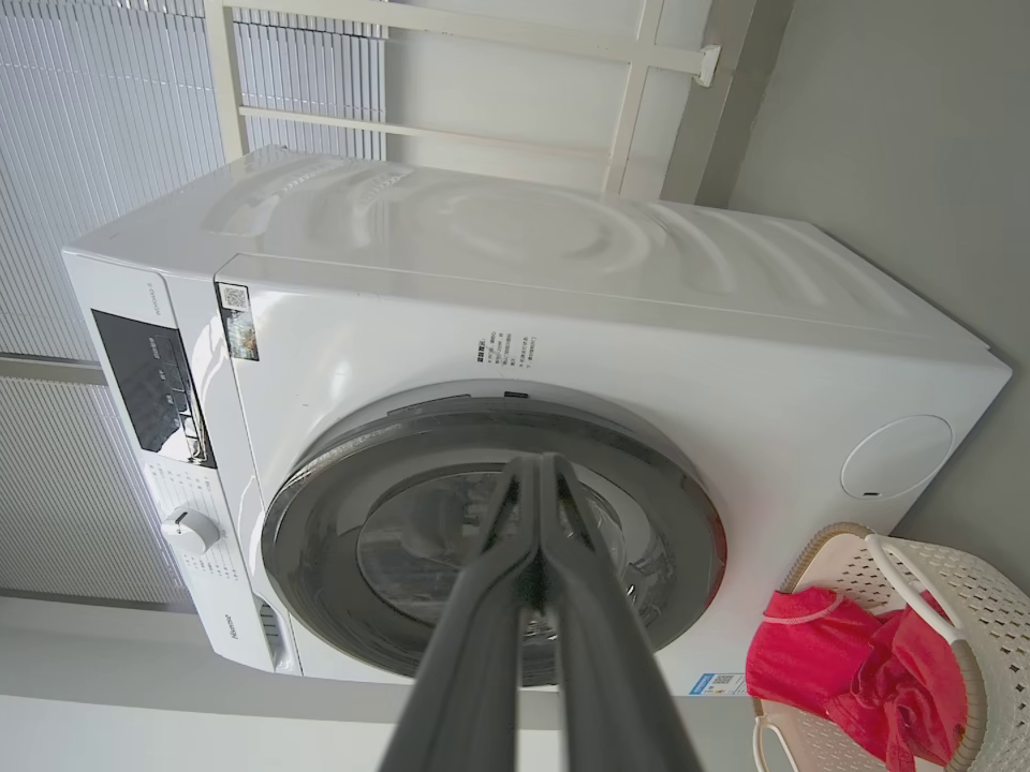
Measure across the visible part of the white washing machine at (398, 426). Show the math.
Actual size ≈ 78.0 cm
Edges: (111, 389), (918, 493)
Size in pixels = sqrt((918 - 111)^2 + (493 - 389)^2) = 814 px
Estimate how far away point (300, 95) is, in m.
1.203
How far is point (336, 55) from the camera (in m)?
1.156
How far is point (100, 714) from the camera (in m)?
1.678
